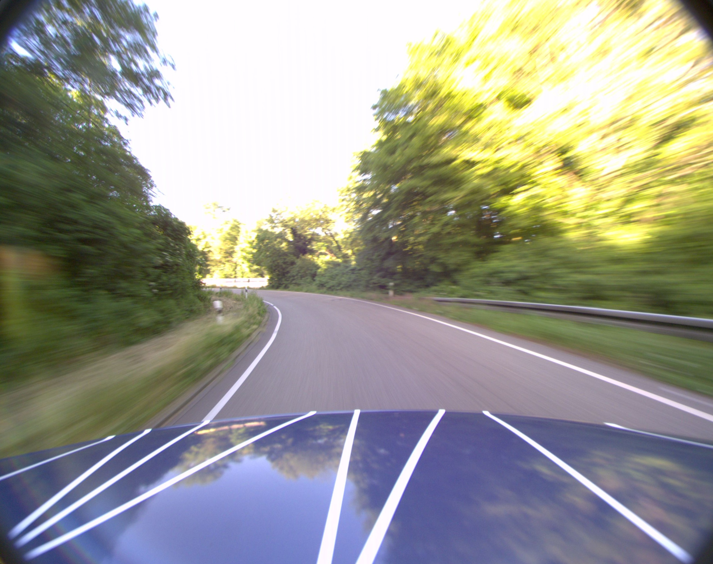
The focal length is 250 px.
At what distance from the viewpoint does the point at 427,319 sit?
9.07m

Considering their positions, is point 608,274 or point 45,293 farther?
point 608,274

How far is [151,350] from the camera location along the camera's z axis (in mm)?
7256

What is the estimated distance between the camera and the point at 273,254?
114 feet

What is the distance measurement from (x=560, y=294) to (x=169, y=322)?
45.3 feet

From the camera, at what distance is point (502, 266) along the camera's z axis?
864cm

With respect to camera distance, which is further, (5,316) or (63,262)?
(63,262)

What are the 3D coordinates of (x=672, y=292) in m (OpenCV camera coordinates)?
(7.31, 0.18, 5.82)

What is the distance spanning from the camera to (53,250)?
6212 millimetres

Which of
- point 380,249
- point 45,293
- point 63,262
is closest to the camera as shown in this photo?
point 45,293

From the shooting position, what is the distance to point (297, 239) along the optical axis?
3949cm

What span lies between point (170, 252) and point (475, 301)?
14.9 meters

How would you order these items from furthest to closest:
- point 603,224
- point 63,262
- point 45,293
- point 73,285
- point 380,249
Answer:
point 380,249 → point 603,224 → point 73,285 → point 63,262 → point 45,293

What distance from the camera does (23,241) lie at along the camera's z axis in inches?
209

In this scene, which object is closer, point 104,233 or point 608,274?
point 608,274

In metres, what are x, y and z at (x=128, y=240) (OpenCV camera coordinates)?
(-6.95, -1.35, 7.57)

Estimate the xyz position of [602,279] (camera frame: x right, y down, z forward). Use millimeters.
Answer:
(6343, -146, 6490)

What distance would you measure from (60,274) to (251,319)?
4905 mm

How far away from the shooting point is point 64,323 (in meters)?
6.35

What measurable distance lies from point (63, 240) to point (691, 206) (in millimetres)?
17070

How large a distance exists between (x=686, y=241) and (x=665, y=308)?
1794 millimetres

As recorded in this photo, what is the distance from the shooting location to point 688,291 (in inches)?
217

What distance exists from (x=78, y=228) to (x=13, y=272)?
1.67m
